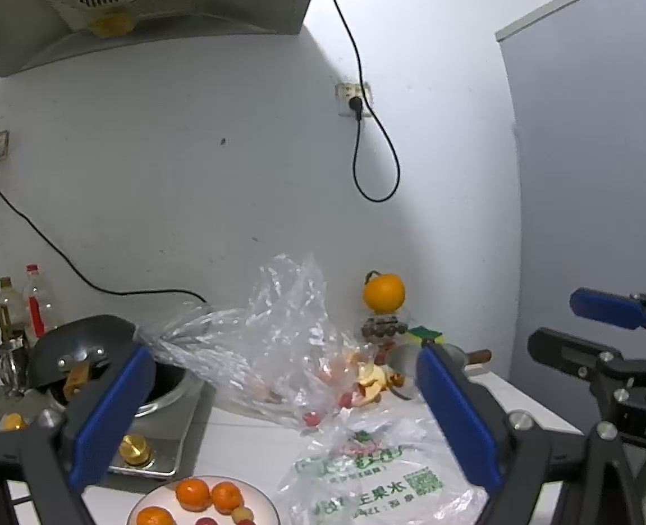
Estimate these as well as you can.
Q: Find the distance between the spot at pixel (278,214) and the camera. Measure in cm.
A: 81.0 centimeters
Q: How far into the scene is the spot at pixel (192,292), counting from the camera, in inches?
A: 30.6 inches
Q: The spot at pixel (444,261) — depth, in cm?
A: 93.2 centimeters
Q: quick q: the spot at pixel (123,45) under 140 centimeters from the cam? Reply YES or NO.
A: YES
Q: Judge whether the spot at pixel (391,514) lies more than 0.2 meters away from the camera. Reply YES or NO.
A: YES
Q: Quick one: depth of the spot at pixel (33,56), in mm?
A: 555 millimeters
